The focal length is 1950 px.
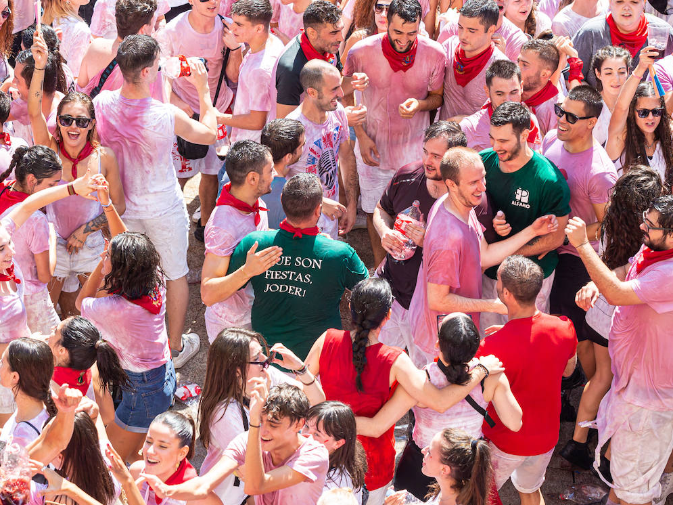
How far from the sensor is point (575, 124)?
1109 cm

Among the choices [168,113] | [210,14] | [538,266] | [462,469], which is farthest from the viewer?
[210,14]

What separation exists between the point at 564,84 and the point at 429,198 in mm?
3115

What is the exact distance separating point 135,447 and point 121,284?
122cm

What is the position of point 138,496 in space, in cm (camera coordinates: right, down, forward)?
(-78, 96, 768)

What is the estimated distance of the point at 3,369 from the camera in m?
8.60

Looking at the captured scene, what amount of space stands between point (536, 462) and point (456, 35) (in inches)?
185

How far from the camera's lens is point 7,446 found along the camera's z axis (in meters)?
7.45

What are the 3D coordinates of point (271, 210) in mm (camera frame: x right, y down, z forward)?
(-387, -248, 11588)

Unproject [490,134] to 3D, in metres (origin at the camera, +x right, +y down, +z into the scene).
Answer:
(0.87, -0.66, 10.98)

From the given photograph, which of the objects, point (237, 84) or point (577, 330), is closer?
point (577, 330)

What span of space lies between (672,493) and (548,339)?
2194 millimetres

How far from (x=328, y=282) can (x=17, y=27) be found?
747 centimetres

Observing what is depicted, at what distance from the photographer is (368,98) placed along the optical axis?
44.3 ft

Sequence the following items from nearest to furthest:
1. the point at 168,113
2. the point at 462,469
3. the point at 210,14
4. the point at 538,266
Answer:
the point at 462,469 < the point at 538,266 < the point at 168,113 < the point at 210,14

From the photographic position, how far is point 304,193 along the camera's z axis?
32.7 ft

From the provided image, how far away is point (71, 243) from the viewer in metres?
11.9

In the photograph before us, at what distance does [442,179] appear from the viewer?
1094 cm

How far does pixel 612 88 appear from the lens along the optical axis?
12.2 m

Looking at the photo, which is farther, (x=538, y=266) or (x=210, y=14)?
(x=210, y=14)

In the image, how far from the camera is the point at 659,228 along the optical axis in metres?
9.37

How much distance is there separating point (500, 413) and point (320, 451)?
142cm

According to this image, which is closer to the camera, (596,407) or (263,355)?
(263,355)
